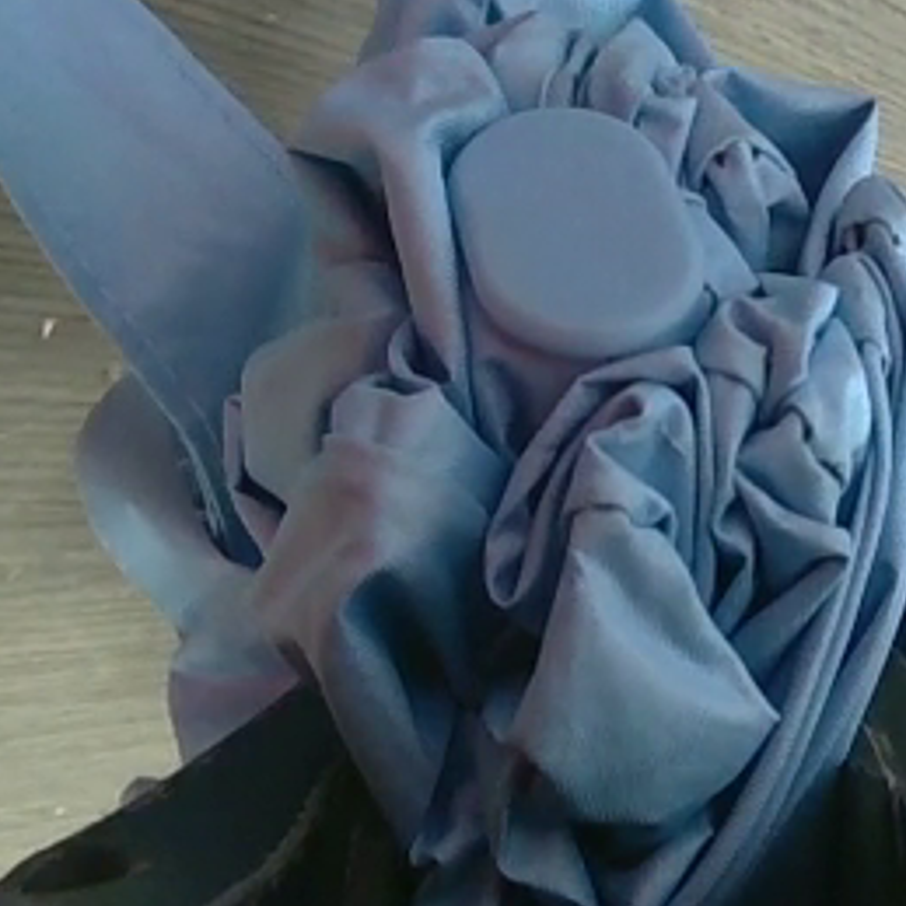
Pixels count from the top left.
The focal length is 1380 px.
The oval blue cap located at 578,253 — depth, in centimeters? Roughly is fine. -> 10 cm.
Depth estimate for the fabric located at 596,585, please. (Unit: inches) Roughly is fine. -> 3 in.
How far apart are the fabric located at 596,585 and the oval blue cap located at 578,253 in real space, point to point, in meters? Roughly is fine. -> 0.03 m.
